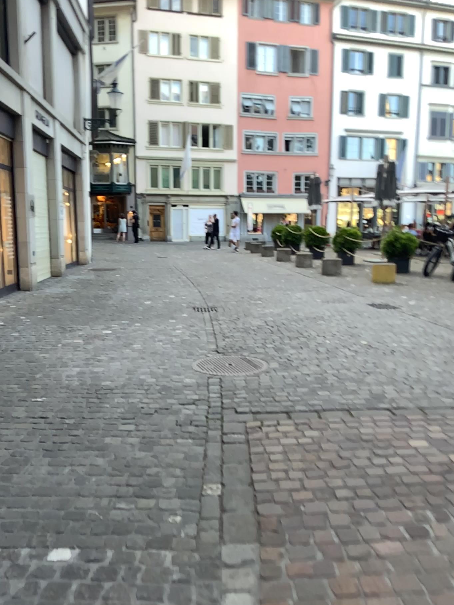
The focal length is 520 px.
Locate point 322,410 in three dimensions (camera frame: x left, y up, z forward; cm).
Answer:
(-65, -74, 362)

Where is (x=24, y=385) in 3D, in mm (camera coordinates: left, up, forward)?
(1594, -655, 4137)

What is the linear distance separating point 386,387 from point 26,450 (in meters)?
2.62

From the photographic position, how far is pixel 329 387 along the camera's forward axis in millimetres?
4115

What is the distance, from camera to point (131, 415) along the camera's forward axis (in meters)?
3.55

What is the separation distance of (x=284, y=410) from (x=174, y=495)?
4.33ft

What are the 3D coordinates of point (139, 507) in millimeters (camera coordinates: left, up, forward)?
(397, -931, 2388)

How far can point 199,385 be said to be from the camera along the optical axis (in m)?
4.22

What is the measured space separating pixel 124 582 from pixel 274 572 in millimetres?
544

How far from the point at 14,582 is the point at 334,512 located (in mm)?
1310

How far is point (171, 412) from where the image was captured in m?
3.61

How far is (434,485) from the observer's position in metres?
2.55

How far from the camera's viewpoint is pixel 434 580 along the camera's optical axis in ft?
6.12

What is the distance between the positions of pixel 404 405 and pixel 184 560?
7.19 ft

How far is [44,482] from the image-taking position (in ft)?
8.54

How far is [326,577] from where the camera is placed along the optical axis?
191 centimetres

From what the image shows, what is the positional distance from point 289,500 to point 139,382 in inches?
82.5

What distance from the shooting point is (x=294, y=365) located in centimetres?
474
